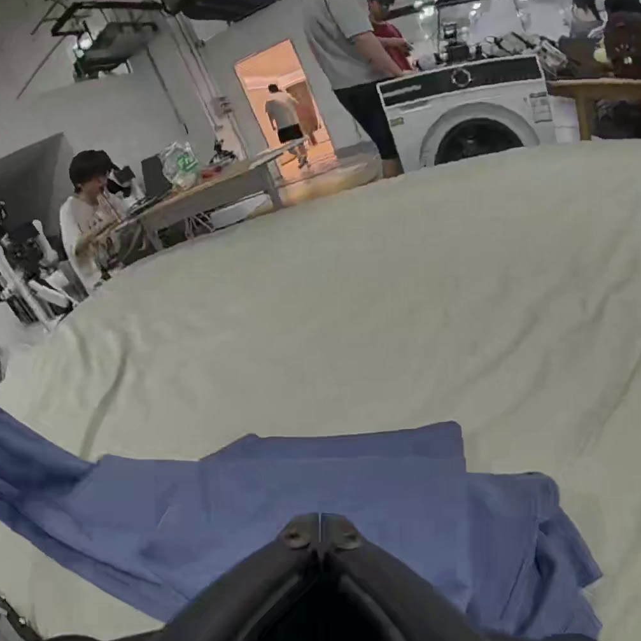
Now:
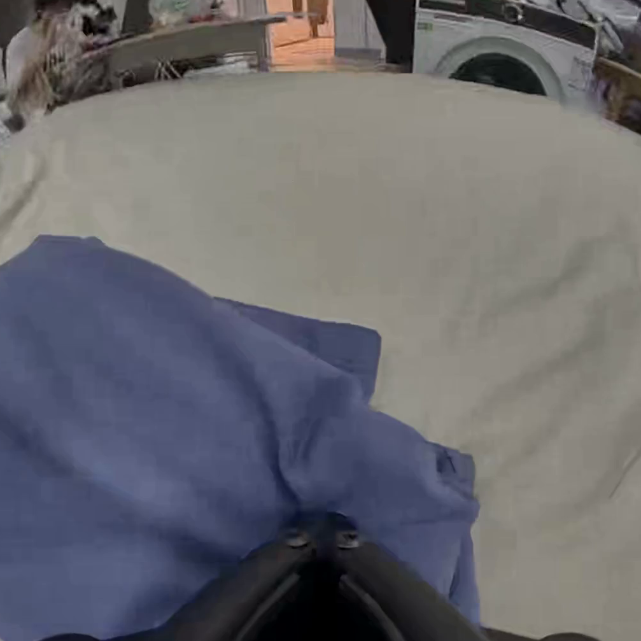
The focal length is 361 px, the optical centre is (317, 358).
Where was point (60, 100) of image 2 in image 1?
[112, 263]
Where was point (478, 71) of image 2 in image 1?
[460, 138]
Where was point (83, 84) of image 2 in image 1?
[127, 246]
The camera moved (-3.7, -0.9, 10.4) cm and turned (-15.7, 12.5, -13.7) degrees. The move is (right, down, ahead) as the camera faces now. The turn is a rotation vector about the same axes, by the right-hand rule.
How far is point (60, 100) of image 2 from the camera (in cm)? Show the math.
Same point in image 1: (112, 263)
Lens distortion: too large to triangulate
Depth by eye ≈ 107.1 cm
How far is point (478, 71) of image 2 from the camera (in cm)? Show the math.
Same point in image 1: (460, 138)
Lens distortion: too large to triangulate
Depth by eye ≈ 84.2 cm
